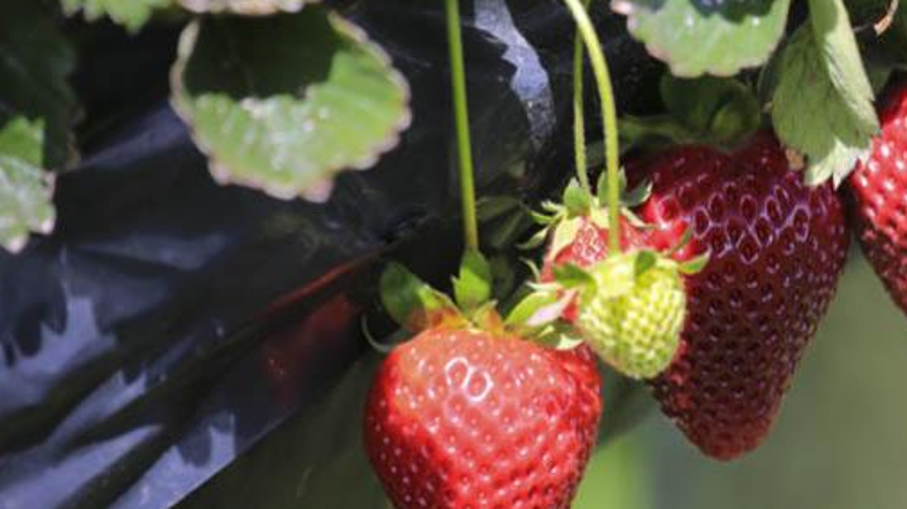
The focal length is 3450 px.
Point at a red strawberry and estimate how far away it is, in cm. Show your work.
Location: (740, 281)
Opposite edges: (729, 457), (758, 133)
Size in pixels = √((758 - 729)² + (457 - 133)²) = 325 px
True size ≈ 5.1 cm
Distance from the camera = focal length × true size / size in pixels = 3450 × 5.1 / 325 = 54.1 cm
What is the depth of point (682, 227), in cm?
53.0
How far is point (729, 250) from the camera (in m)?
0.533
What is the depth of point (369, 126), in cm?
45.6
